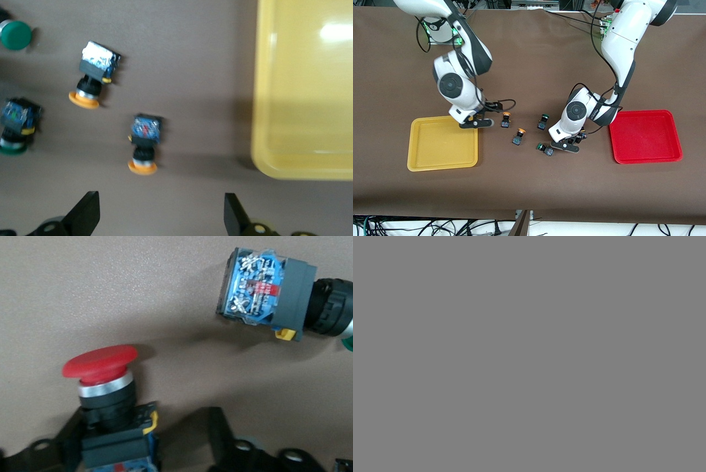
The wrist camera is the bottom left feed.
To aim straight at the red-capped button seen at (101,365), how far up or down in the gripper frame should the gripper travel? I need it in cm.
4.3 centimetres up
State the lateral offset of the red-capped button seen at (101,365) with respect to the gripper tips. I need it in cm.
2.1 centimetres to the left
